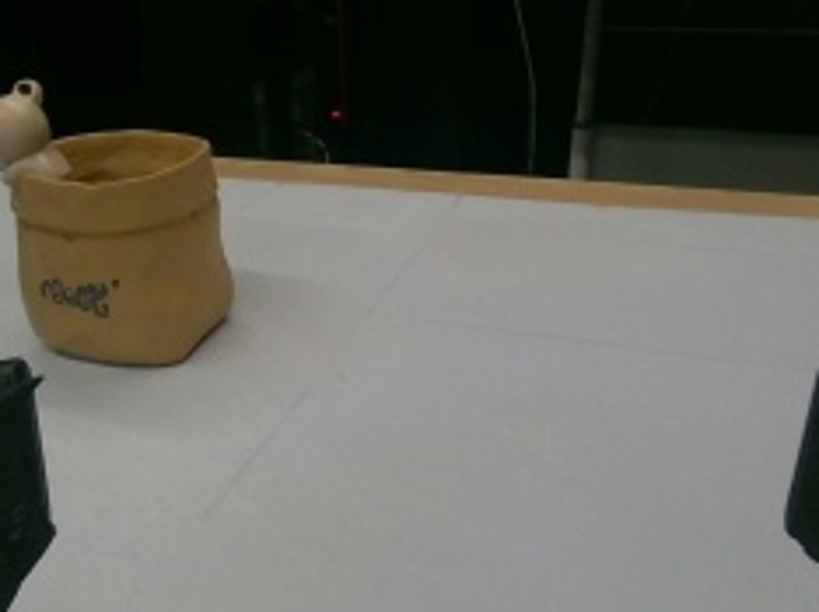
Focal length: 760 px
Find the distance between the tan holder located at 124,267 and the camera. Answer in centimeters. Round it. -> The camera is 28 centimeters from the tan holder located at 124,267.
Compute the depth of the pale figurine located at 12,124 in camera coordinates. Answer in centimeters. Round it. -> Depth: 27 centimeters.
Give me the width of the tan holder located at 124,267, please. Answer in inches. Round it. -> Best guess: 3 inches.
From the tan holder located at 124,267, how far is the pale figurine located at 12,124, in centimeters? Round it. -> Straight line: 6 centimeters.
